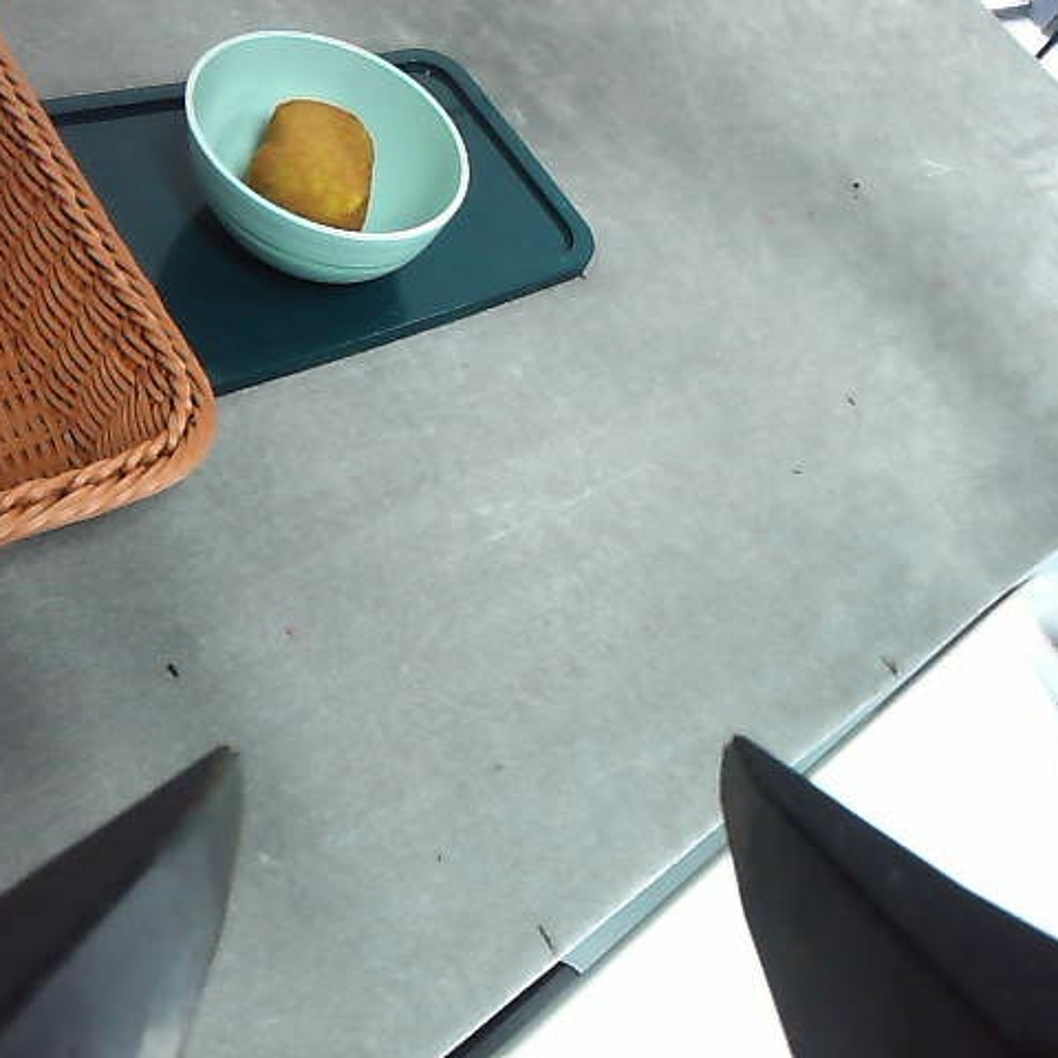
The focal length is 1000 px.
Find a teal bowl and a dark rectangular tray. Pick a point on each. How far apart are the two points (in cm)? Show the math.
Teal bowl: at (245, 76), depth ≈ 44.5 cm
Dark rectangular tray: at (256, 325), depth ≈ 43.0 cm
Offset in the image plane ≈ 11.3 cm
Depth offset = 44.5 - 43.0 = 1.5 cm
Straight-line distance = √(offset in the image plane² + depth offset²) = √(11.3² + 1.5²) = 11.4 cm
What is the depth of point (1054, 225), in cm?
74.4
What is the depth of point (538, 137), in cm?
57.2
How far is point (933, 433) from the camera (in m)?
0.568
